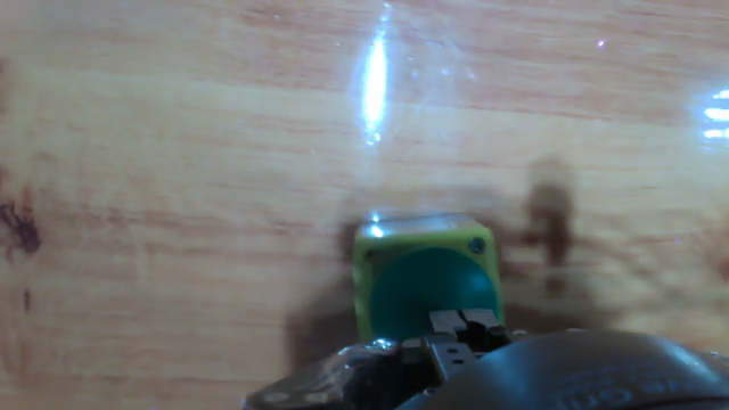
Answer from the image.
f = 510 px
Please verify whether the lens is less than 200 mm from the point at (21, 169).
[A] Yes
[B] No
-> [B]
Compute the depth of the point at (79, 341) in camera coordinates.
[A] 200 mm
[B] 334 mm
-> [B]
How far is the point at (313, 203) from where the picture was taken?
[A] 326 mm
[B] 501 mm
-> [A]
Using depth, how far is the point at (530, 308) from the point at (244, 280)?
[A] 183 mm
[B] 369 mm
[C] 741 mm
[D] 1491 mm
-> [A]
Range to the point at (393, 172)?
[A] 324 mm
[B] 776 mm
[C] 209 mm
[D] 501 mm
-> [A]
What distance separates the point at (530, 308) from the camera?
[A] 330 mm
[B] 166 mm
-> [A]
